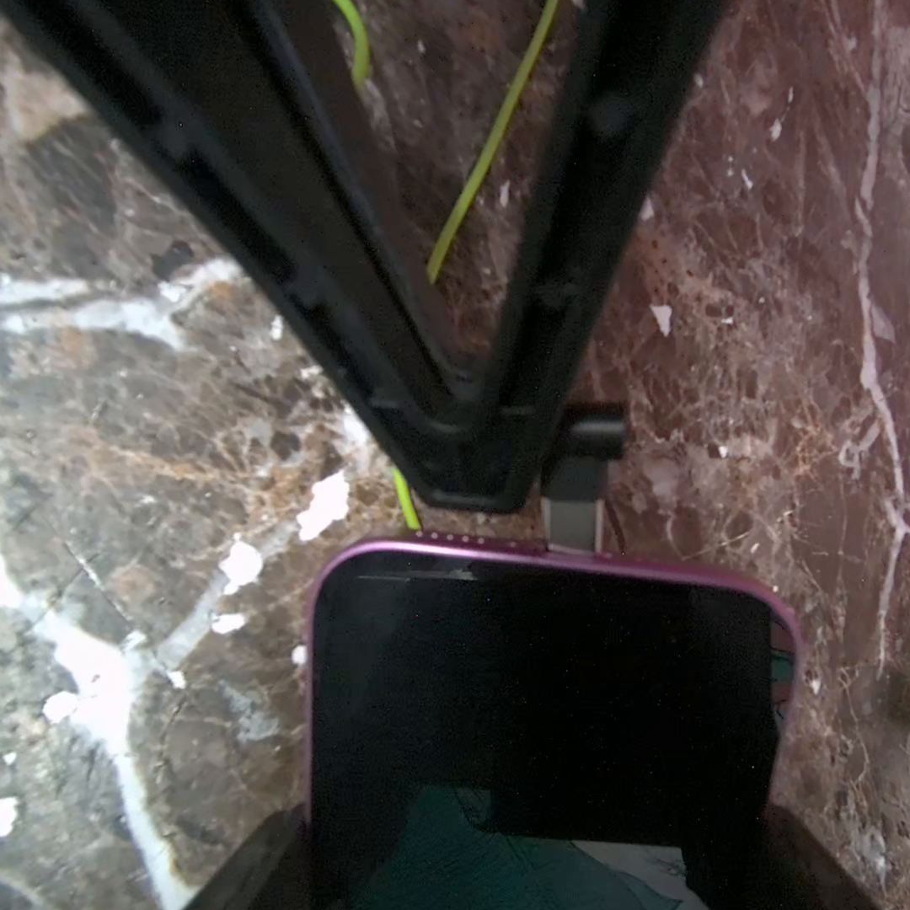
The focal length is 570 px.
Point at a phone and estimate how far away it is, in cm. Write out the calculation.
Pixel: (545, 699)
Edge pixels: (307, 769), (770, 777)
Span in pixels = √((770 - 307)² + (777 - 769)²) = 463 px
Actual span ≈ 6.7 cm
Distance = focal length · actual span / span in pixels = 570 · 6.7 / 463 = 8.2 cm
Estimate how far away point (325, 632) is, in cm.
7.9
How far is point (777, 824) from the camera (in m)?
0.08
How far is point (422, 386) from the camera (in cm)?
6.8
